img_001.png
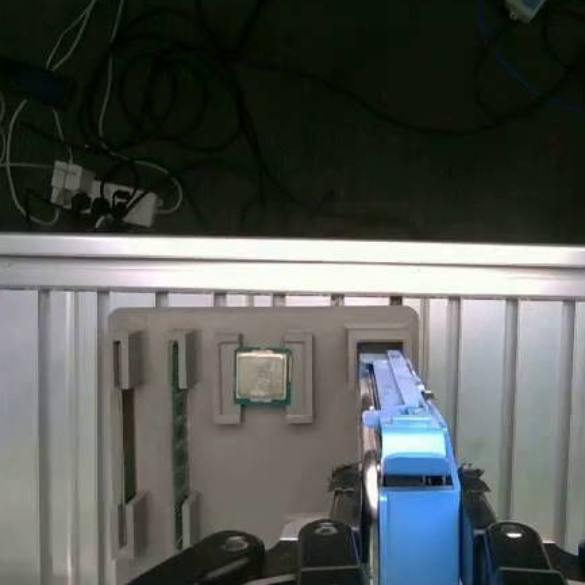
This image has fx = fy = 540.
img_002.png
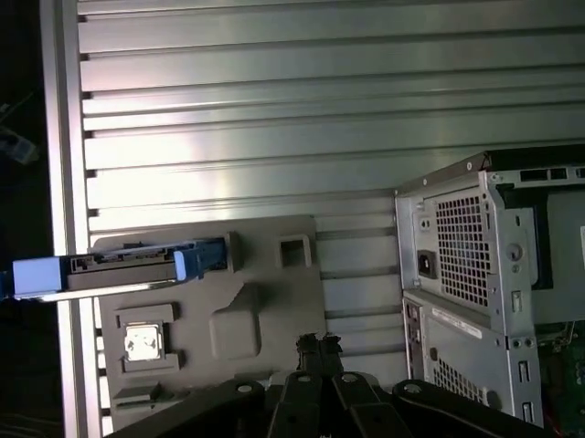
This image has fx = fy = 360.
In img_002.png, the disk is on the left.
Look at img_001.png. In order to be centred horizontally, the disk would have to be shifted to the left.
